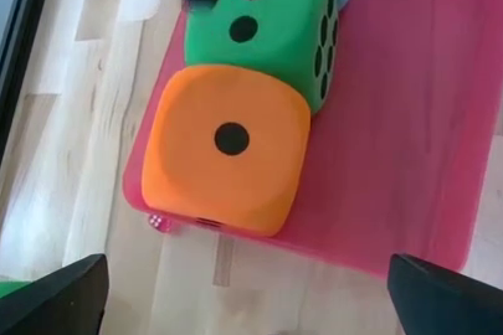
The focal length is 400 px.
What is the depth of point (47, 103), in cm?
37.4
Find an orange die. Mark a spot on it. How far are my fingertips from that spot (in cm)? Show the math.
Where the fingertips would meet: at (251, 268), depth ≈ 11.0 cm
Orange die: at (231, 122), depth ≈ 20.5 cm
Ahead = object depth − fingertip depth = 20.5 − 11.0 = 9.5 cm
Right of the fingertips ≈ -0.1 cm
Down from the fingertips ≈ -5.8 cm
Distance = √(ahead² + right² + down²) = √(9.5² + (-0.1)² + (-5.8)²) = 11.1 cm
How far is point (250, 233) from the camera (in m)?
0.229
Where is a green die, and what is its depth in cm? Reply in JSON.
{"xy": [267, 29], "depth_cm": 21.8}
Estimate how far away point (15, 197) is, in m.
0.360
